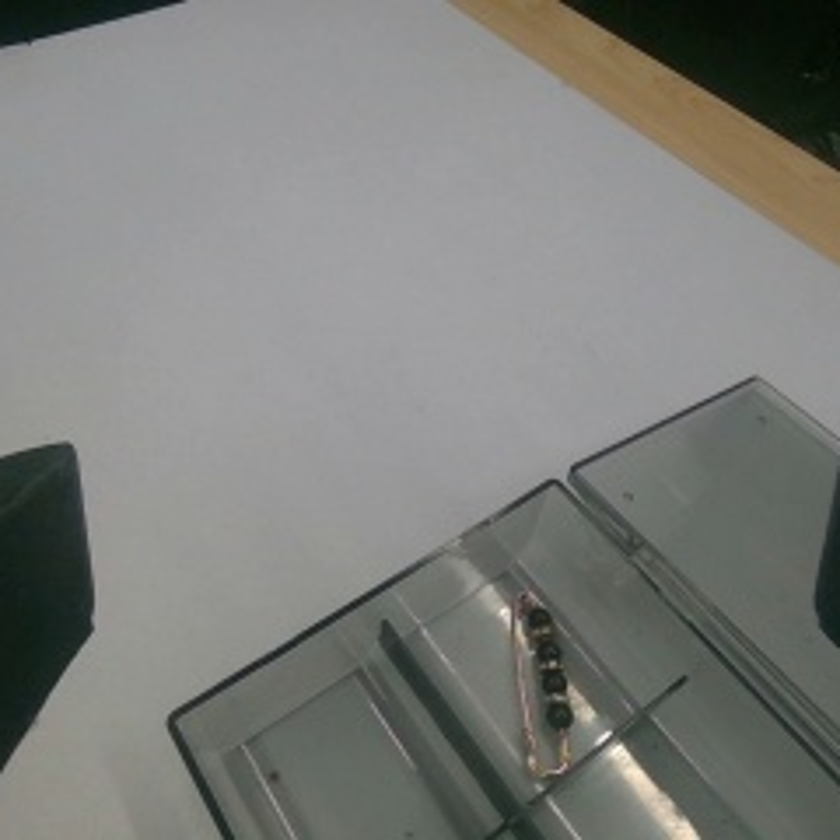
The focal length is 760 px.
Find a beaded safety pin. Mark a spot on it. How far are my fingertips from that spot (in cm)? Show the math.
Where the fingertips would meet: pixel (430, 464), depth ≈ 11.2 cm
Beaded safety pin: pixel (533, 624), depth ≈ 23.7 cm
Forward = object depth - fingertip depth = 23.7 - 11.2 = 12.5 cm
Right of the fingertips ≈ 4.2 cm
Down from the fingertips ≈ 5.7 cm
Total distance = √(forward² + right² + down²) = √(12.5² + 4.2² + 5.7²) = 14.4 cm
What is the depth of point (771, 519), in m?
0.268
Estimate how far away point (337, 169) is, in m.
0.387
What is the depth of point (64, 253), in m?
0.343
